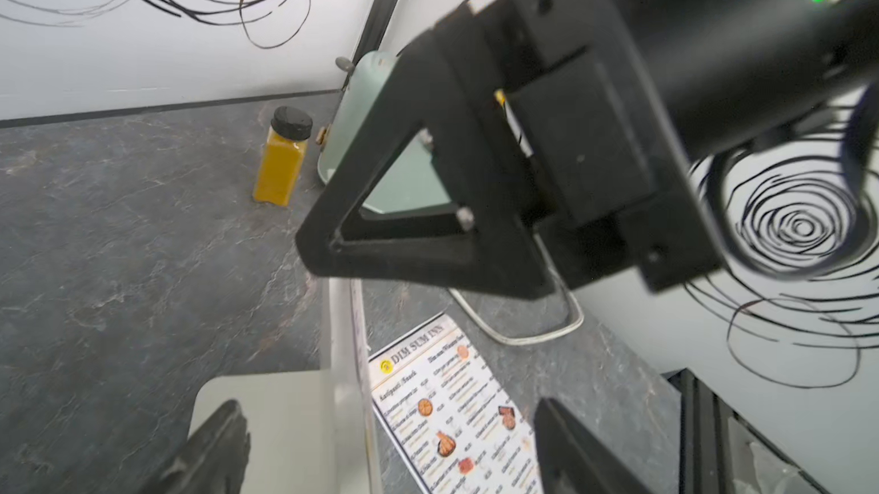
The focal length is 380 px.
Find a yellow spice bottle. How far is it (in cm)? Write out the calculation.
Location: (291, 123)
Endpoints: (272, 202), (295, 108)
Span in pixels = sqrt((295 - 272)^2 + (202 - 108)^2) = 97 px
Real span: about 10.9 cm
Depth = focal length * real span / span in pixels = 380 * 10.9 / 97 = 42.7 cm
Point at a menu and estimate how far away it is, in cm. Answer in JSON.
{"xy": [459, 430], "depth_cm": 35.6}
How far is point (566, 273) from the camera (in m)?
0.088
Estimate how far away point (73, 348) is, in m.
0.277
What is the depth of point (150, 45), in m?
0.479
